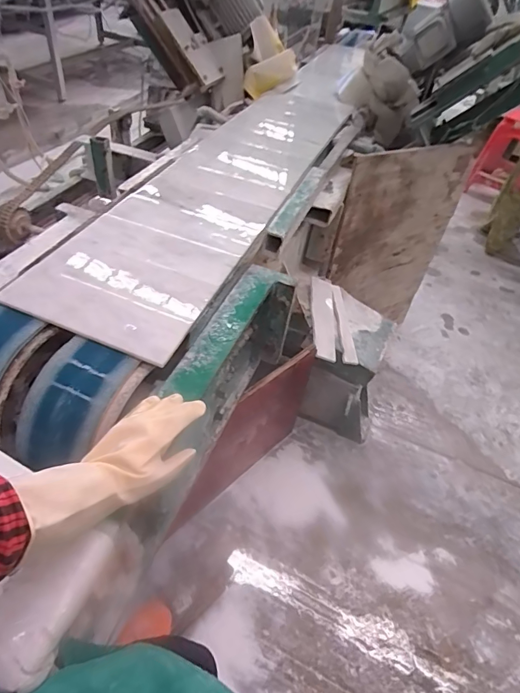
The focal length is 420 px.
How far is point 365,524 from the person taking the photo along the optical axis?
1222 millimetres

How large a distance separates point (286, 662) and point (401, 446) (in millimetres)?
772

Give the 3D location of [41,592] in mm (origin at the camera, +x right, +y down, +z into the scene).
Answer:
(-217, 244, 388)

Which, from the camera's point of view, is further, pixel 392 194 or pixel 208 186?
pixel 392 194

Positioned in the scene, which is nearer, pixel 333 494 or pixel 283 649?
pixel 283 649

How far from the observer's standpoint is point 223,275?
74.0 centimetres

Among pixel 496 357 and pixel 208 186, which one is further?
pixel 496 357

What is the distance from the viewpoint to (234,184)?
1.024 m

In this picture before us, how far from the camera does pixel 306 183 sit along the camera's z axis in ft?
3.414

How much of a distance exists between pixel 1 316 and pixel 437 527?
1263 mm

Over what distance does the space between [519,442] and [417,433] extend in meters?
0.330

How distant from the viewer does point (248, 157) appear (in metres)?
1.157

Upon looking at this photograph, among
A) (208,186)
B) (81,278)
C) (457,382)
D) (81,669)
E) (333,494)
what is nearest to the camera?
(81,669)

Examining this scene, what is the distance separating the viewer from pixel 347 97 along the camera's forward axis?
1.493 metres

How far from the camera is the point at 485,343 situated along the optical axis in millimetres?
1864

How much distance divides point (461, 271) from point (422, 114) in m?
1.136

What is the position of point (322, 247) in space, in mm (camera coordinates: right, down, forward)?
(187, -305, 1325)

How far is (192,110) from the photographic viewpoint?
4.767ft

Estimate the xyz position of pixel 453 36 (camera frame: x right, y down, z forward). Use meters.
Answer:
(0.542, -0.878, 1.252)

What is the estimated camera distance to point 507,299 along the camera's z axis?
2078mm

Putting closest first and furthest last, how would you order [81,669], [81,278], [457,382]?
1. [81,669]
2. [81,278]
3. [457,382]

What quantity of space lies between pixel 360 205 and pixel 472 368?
914mm

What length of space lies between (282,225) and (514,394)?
1.257 m
